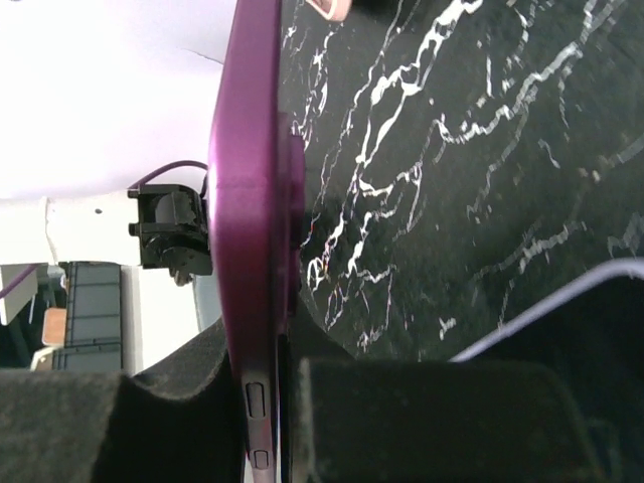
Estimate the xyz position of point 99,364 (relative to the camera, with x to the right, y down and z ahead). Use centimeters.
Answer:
(-118.2, 65.4, 221.1)

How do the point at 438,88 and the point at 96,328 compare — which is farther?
the point at 96,328

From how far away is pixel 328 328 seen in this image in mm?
369

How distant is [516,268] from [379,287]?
0.367 feet

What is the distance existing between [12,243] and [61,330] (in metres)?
2.257

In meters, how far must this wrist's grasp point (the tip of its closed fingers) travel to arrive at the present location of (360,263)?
0.178

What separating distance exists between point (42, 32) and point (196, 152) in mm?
284

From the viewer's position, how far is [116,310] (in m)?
2.422

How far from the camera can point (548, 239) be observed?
18.4cm

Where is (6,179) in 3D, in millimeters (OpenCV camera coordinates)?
(-511, -100, 665)

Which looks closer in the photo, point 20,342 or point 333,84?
point 333,84

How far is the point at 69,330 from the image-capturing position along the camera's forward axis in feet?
7.461

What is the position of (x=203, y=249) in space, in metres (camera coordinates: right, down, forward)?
(-0.123, 0.008, 0.444)

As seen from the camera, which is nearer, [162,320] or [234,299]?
[234,299]

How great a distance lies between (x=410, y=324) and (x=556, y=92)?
14.6 centimetres

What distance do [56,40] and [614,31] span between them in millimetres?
630

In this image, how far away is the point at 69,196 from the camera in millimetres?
729

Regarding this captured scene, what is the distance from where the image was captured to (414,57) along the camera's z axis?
262mm

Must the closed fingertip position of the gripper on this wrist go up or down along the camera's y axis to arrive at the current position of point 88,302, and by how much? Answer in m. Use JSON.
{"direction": "down", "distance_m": 0.331}

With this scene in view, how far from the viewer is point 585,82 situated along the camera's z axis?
17.0cm

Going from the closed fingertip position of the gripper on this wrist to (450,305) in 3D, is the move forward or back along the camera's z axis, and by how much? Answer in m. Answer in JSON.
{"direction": "forward", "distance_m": 0.088}

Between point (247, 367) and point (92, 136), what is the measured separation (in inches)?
28.25

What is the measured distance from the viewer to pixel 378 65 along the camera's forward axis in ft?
0.971

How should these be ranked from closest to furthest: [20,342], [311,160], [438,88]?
1. [438,88]
2. [311,160]
3. [20,342]

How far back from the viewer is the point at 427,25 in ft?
0.827

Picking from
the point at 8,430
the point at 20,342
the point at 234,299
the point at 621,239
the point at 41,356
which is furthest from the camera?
the point at 20,342

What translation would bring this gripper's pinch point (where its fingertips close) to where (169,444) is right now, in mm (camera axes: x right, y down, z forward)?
(3, 2, -104)
